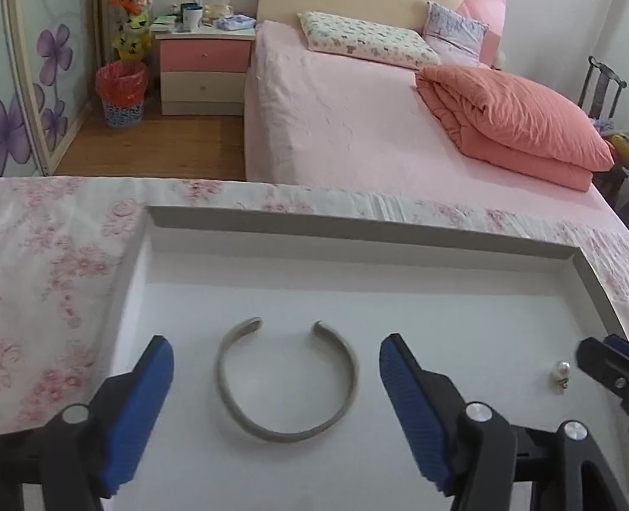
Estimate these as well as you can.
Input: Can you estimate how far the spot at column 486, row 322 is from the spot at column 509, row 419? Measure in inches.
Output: Approx. 2.6 in
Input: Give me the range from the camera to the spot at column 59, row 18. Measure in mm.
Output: Approx. 1010 mm
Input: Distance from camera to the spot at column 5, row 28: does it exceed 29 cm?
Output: Yes
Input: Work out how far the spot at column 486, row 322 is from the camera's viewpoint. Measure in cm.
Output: Approx. 21.5 cm
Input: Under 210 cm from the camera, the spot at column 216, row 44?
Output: Yes
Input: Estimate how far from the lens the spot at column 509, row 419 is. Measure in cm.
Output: Approx. 17.2 cm
